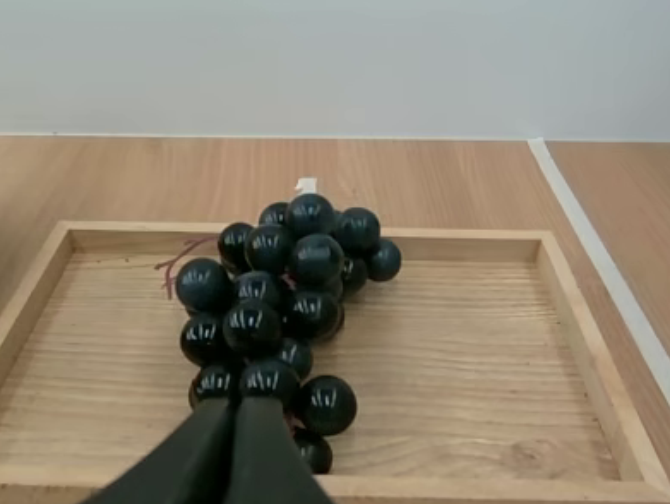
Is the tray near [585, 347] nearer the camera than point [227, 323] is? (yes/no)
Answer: no
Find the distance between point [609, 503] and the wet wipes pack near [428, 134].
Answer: wet wipes pack not found
